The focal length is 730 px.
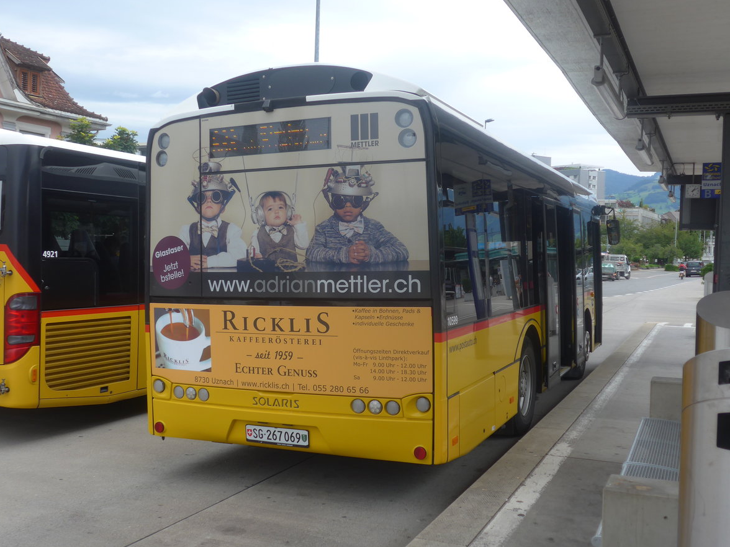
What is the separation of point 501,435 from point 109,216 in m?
4.84

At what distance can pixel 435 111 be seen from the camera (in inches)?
199

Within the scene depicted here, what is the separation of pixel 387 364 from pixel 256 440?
123 centimetres

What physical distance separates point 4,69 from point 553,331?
101ft

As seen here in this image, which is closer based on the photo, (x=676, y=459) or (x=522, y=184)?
(x=676, y=459)

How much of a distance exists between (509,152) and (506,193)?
0.45 m

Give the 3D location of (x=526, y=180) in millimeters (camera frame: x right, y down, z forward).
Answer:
(1646, -955, 7431)

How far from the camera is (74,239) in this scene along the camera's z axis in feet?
24.7

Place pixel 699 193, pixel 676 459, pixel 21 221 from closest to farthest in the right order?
1. pixel 676 459
2. pixel 21 221
3. pixel 699 193

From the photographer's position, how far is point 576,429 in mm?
7037

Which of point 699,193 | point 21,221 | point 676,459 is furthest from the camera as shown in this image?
point 699,193

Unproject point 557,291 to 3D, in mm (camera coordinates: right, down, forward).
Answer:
(2372, 226, 8983)

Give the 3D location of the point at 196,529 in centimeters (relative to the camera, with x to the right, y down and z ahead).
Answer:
(-111, 169, 479)

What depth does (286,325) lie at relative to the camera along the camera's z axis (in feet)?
17.6

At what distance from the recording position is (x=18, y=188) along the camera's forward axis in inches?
275

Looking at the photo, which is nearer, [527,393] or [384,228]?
[384,228]

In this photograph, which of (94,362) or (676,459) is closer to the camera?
(676,459)

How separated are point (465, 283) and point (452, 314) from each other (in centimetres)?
41

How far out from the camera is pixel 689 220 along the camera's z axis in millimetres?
12113

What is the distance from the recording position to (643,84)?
880 cm

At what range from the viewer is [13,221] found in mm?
6963

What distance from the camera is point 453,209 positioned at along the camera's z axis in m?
5.26

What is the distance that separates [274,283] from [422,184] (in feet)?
4.38
